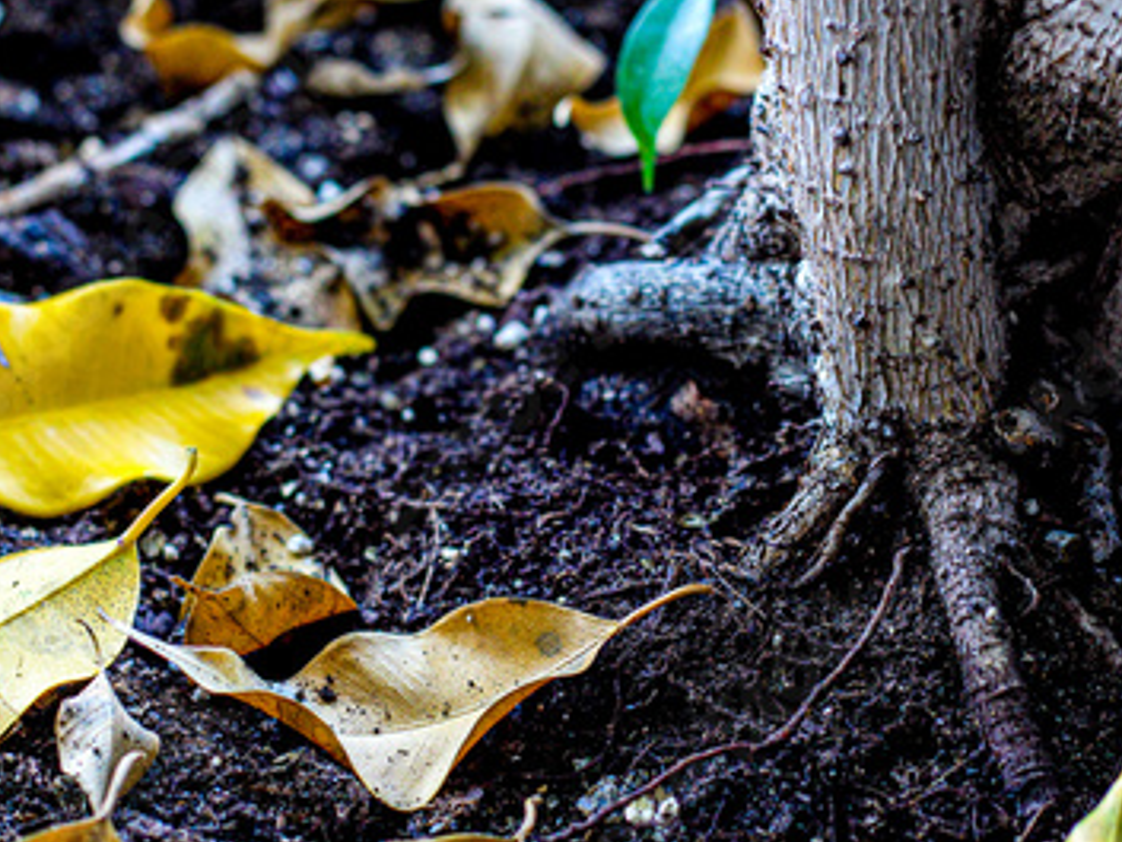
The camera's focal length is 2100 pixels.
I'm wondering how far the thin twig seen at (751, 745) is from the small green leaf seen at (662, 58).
I get 9.7 cm.
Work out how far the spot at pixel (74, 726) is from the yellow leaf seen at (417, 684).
Close to 3.8 cm.
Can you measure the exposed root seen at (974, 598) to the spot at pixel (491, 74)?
~15.3 cm
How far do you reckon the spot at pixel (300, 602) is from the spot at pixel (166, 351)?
About 4.8 cm, straight-line.
